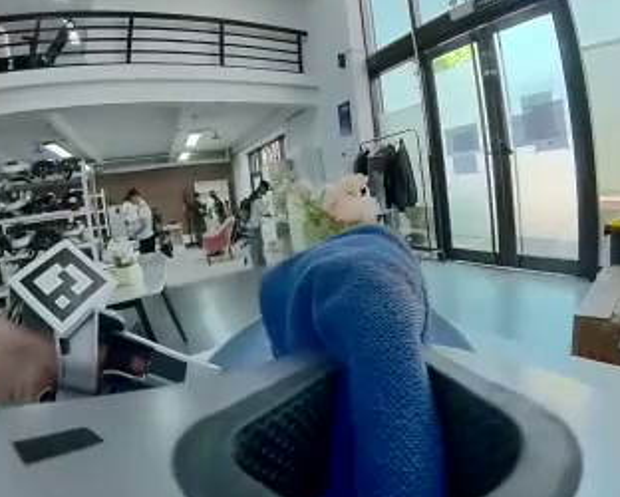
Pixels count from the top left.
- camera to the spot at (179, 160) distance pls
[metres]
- The camera is 6.651 metres from the spot at (179, 160).
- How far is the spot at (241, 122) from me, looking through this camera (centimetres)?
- I'd estimate 535.9 centimetres.
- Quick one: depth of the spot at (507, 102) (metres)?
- Close to 2.088 metres.
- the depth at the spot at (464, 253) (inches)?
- It's 115.3 inches away.
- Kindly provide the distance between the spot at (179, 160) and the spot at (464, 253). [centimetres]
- I'd say 626.9 centimetres.
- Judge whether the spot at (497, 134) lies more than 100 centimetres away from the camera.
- yes
